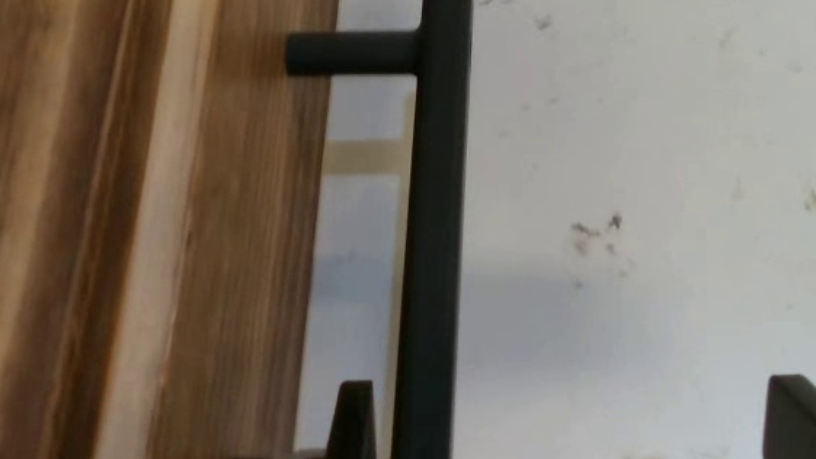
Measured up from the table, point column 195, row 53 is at 12.7 cm.
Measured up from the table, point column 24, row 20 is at 14.0 cm.
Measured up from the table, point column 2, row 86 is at 14.0 cm.
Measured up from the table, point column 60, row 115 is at 13.9 cm.
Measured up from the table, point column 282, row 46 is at 7.4 cm.
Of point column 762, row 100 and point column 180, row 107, point column 762, row 100 is lower.
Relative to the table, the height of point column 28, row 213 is 13.9 cm.
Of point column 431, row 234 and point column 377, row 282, point column 377, row 282 is lower.
